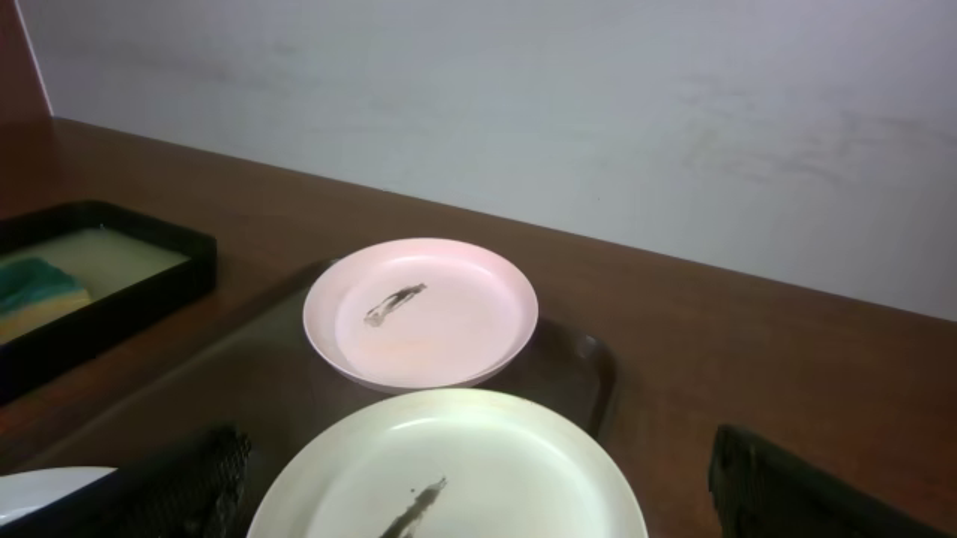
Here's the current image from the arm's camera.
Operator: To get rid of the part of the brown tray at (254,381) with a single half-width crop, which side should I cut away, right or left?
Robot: left
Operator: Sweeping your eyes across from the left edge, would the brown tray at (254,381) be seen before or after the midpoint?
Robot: before
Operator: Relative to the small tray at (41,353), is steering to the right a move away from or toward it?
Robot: away from
